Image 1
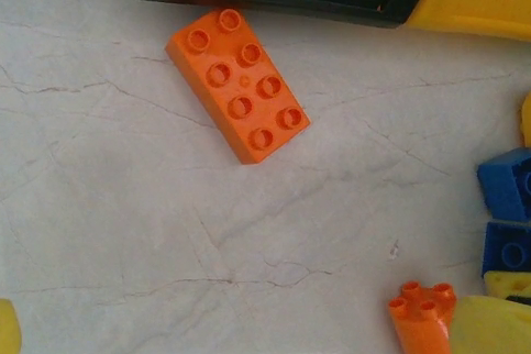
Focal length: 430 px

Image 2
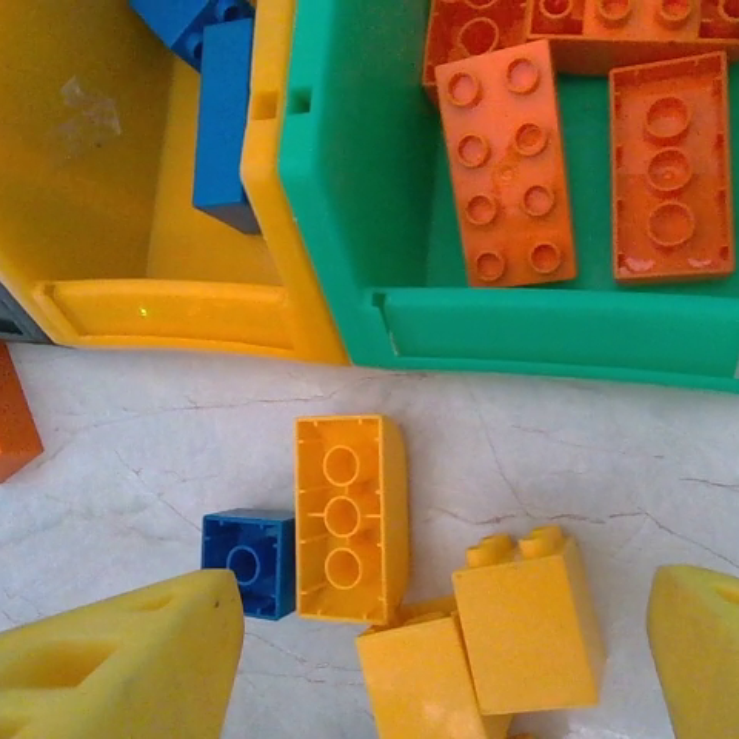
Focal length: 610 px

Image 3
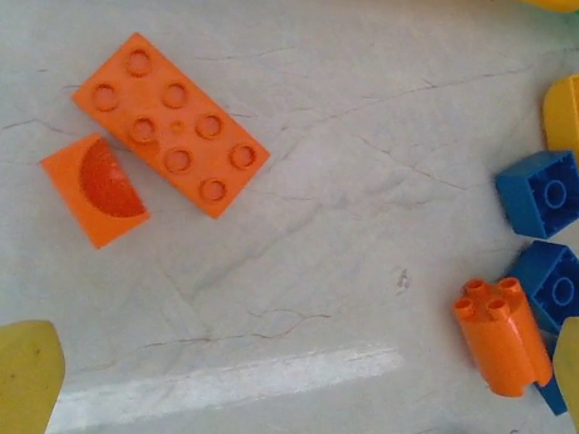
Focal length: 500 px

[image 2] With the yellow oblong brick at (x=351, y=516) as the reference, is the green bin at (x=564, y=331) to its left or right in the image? right
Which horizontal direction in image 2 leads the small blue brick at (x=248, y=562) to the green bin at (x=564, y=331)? right
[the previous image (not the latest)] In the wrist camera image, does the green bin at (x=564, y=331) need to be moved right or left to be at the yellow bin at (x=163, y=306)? left
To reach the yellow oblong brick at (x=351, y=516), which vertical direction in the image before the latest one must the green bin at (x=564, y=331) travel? down
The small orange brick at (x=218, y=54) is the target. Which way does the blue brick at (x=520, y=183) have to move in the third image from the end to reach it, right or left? left
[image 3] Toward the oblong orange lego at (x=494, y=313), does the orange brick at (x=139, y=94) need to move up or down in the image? down
